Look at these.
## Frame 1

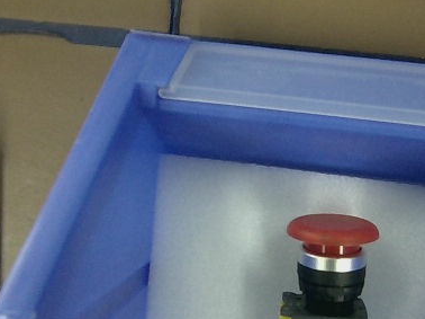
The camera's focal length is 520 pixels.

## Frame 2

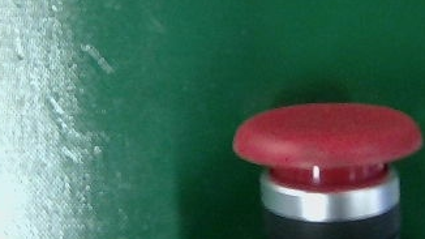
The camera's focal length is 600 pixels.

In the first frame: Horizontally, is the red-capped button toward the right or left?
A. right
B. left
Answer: A
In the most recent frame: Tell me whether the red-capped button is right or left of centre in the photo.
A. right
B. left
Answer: A
